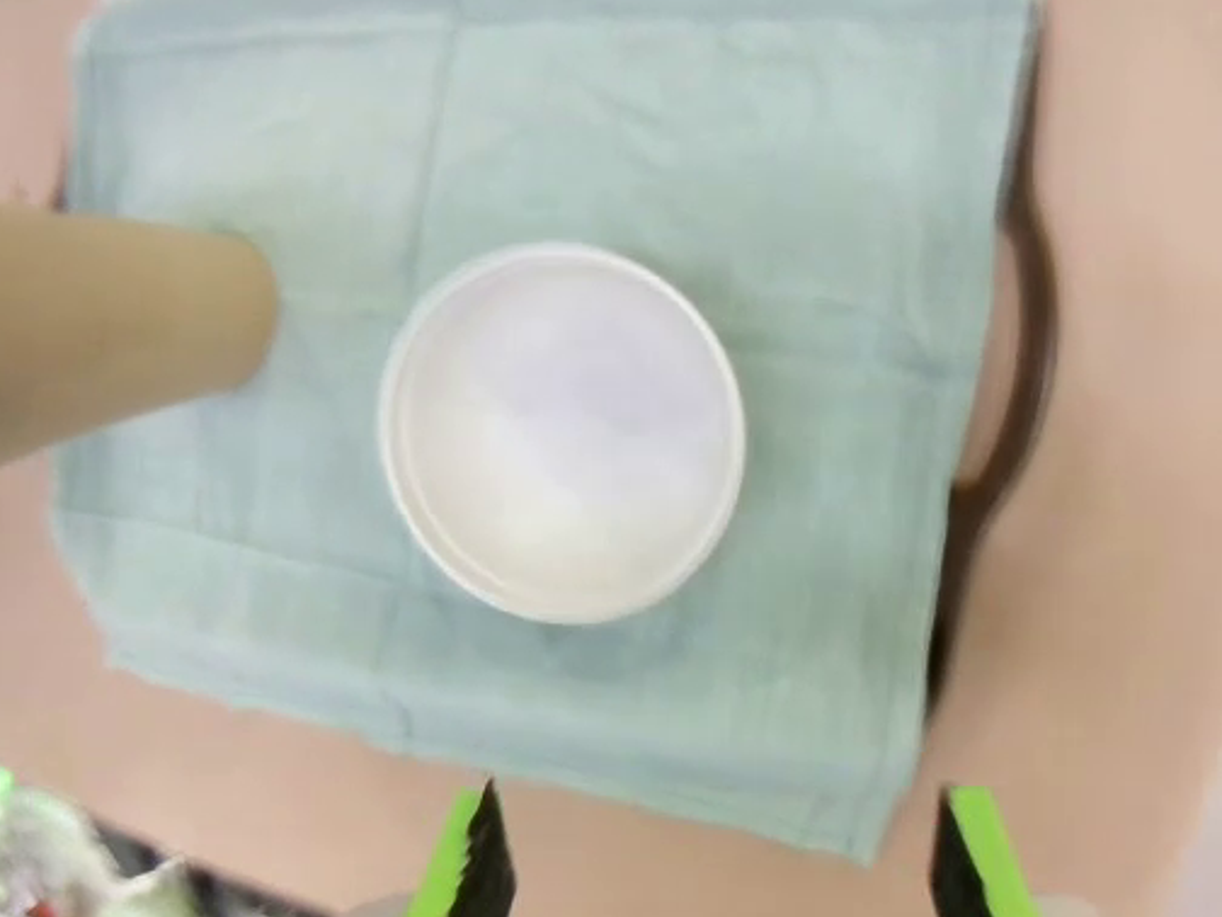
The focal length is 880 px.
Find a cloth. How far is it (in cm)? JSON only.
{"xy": [786, 139], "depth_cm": 26.9}
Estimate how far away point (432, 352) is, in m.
0.27
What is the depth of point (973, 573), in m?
0.30
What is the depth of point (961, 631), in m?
0.31
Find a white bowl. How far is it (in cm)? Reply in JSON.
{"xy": [561, 401], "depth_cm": 29.9}
